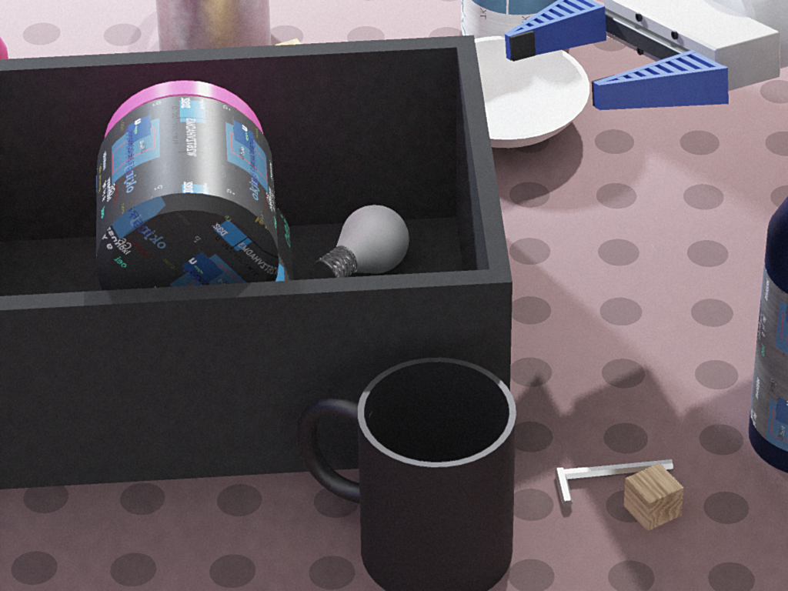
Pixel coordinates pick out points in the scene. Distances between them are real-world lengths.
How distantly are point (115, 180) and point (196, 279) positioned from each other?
6.3 cm

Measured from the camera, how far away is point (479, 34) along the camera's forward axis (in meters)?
1.765

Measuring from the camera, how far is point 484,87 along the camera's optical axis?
5.735ft

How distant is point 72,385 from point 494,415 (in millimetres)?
207

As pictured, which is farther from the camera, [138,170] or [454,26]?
[454,26]

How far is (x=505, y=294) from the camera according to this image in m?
1.448

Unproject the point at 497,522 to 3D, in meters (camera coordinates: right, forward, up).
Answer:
(0.049, 1.430, -0.108)

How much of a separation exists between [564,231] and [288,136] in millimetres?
164

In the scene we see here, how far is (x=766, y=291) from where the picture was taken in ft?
4.788

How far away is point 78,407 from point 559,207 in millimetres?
332

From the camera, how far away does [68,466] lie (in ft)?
4.933

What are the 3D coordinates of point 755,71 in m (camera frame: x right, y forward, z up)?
(0.183, 1.516, 0.113)

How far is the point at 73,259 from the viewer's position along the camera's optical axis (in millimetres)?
1639

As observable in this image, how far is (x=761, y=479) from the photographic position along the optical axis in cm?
151.1

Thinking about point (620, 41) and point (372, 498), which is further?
point (620, 41)

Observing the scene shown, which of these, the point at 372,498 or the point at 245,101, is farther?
the point at 245,101

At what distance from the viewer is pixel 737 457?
152.3 centimetres

